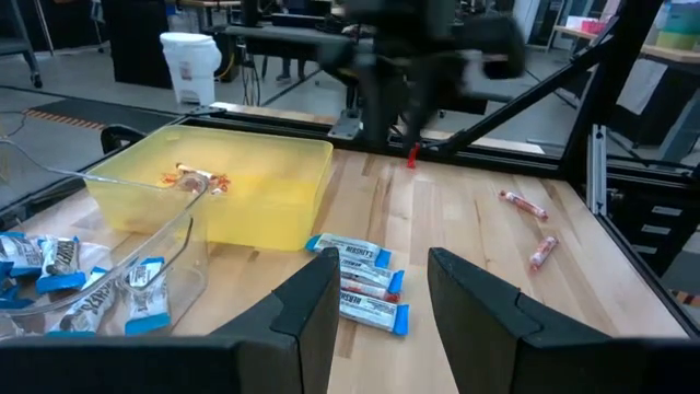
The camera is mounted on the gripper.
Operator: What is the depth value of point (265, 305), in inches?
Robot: 2.7 inches
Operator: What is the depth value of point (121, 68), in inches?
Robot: 149.5 inches
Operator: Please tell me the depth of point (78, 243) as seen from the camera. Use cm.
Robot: 37.8 centimetres
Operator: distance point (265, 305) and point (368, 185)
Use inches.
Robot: 19.2 inches
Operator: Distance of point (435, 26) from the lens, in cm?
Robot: 27.9 centimetres
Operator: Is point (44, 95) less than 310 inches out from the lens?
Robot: yep
